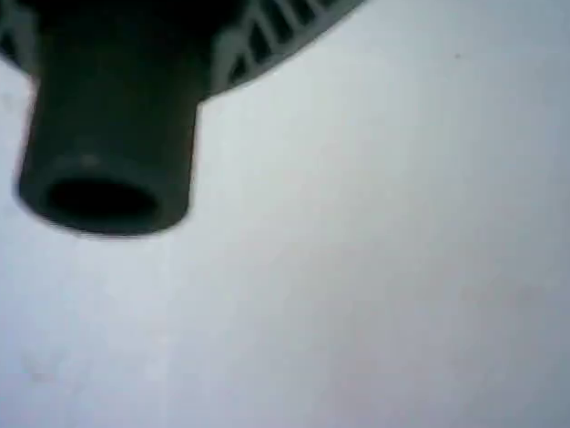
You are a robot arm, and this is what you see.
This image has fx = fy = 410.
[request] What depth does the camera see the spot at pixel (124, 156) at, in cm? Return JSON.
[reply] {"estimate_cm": 4.8}
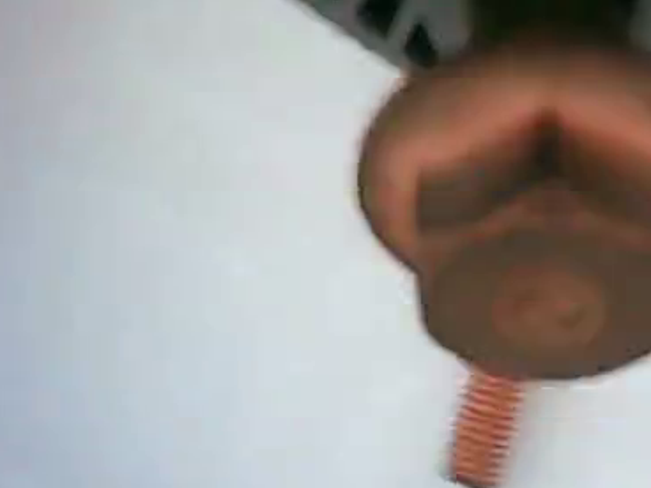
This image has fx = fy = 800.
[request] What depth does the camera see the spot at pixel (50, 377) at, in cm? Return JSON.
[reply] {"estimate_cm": 26.9}
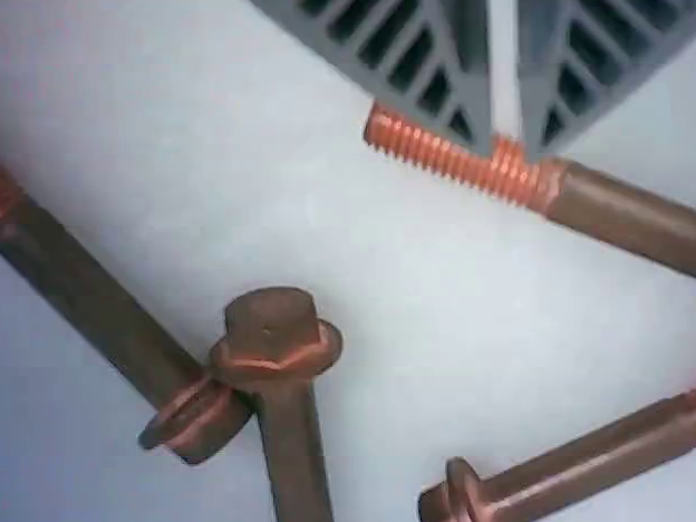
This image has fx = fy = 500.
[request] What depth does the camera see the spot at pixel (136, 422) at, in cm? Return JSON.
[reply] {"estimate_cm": 17.1}
